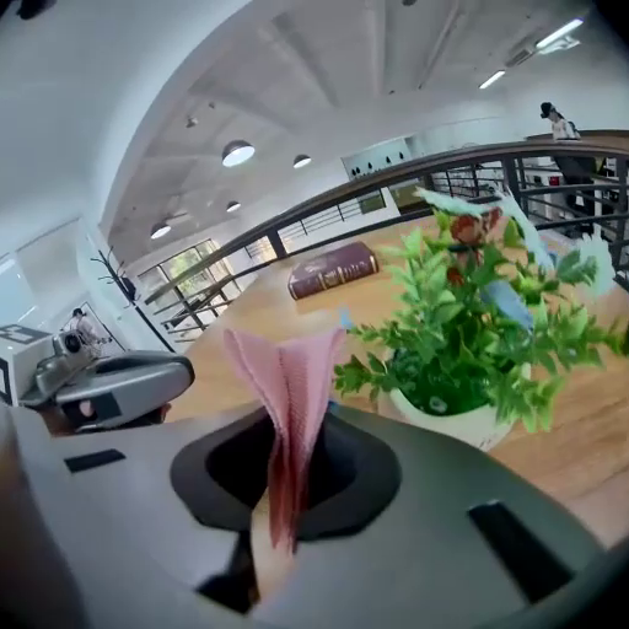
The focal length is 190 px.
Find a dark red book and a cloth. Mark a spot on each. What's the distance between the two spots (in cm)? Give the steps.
Dark red book: pixel (354, 261), depth ~ 41.3 cm
Cloth: pixel (288, 387), depth ~ 9.2 cm
Gap across the image ~ 20.9 cm
Depth gap = 41.3 - 9.2 = 32.1 cm
Straight-line distance = sqrt(gap across the image**2 + depth gap**2) = sqrt(20.9**2 + 32.1**2) = 38.3 cm
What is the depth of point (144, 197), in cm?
313.7
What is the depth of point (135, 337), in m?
2.399
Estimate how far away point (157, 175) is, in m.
2.822
